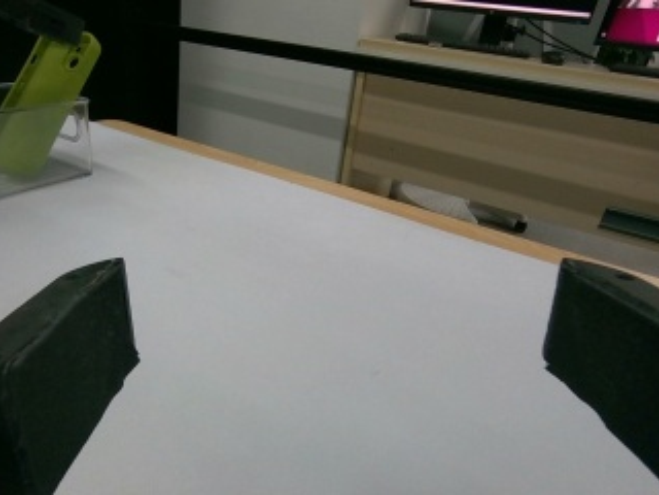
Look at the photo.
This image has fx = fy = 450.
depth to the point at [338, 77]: 148.5 cm
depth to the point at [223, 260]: 32.4 cm
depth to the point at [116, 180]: 43.2 cm
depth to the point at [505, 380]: 25.7 cm
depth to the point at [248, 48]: 125.5 cm
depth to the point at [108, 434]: 18.4 cm
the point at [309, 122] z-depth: 159.1 cm
